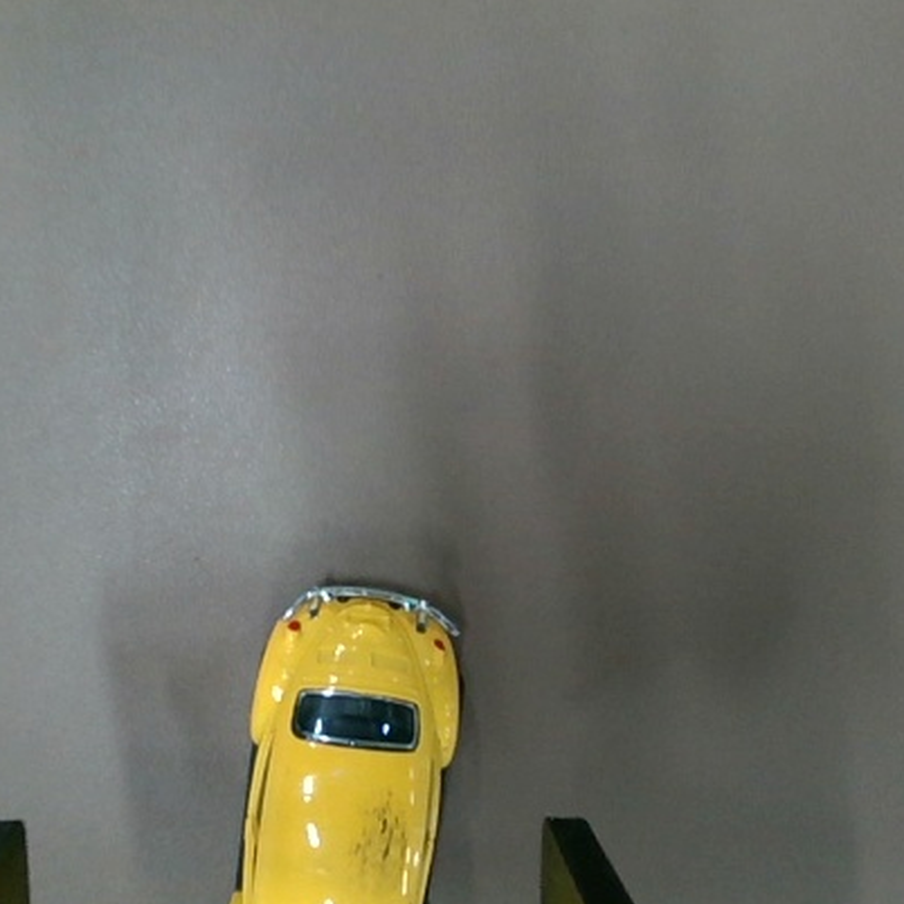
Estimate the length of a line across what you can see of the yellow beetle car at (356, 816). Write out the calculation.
Real size ~ 3.8 cm
Edges: (248, 803), (435, 827)
Size in pixels = sqrt((435 - 248)**2 + (827 - 803)**2) = 189 px
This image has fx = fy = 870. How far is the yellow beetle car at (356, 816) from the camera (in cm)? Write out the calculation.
Depth = focal length * real size / size in pixels = 870 * 3.8 / 189 = 17.5 cm
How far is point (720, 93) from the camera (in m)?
0.19
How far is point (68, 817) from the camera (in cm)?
21.1
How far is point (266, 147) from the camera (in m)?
0.20
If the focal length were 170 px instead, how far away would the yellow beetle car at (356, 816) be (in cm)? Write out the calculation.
Depth = focal length * real size / size in pixels = 170 * 3.8 / 189 = 3.4 cm
